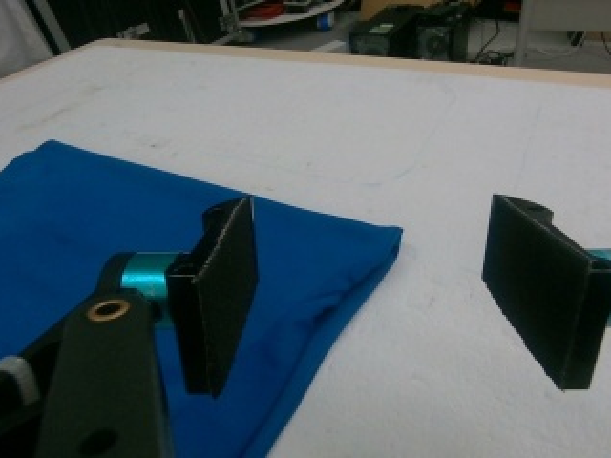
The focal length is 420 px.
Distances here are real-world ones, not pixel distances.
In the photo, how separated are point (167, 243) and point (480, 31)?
84.50 inches

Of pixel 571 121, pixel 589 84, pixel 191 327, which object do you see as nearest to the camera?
pixel 191 327

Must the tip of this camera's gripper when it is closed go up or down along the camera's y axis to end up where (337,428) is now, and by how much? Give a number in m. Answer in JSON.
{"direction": "down", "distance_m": 0.075}

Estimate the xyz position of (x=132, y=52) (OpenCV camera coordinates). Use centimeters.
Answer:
(-25.3, -26.0, 62.2)

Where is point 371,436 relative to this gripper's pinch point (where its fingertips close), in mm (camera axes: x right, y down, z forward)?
(11, 76, 52)

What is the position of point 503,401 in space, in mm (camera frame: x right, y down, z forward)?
(81, 71, 164)

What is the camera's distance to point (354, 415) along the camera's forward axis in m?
0.171

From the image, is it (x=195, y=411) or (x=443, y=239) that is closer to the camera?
(x=195, y=411)

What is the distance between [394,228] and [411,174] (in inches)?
2.60

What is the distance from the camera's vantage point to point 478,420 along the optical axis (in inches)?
6.33

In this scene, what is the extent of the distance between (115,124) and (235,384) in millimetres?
342

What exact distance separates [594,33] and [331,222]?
7.682ft

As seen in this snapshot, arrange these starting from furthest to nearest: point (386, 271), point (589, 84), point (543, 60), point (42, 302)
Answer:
point (543, 60) → point (589, 84) → point (42, 302) → point (386, 271)

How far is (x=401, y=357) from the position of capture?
0.187 m

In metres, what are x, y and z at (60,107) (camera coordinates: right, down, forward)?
(-0.281, -0.140, 0.492)

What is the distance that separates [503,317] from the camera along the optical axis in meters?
0.193

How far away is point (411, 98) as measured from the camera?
1.236ft

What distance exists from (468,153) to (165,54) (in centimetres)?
47.3

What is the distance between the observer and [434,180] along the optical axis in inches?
11.06

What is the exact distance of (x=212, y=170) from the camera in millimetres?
334

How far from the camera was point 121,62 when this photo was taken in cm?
59.7

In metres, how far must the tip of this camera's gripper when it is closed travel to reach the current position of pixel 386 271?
0.118

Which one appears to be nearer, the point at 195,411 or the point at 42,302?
the point at 195,411

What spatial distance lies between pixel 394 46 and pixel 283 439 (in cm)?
162.5

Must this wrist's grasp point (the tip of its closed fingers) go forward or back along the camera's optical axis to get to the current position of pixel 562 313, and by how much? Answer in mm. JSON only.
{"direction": "back", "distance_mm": 36}

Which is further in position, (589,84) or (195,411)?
(589,84)

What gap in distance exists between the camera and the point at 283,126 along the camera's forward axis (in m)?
0.371
